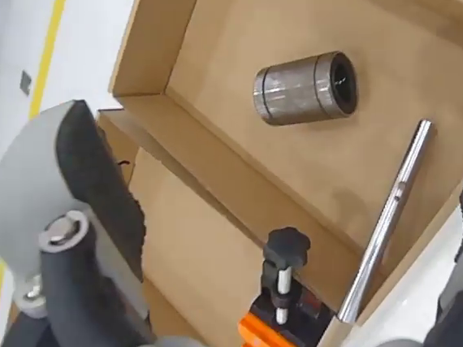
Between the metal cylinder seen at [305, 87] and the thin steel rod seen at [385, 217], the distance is 110mm.
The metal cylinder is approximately 49mm in width.
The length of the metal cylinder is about 83mm.
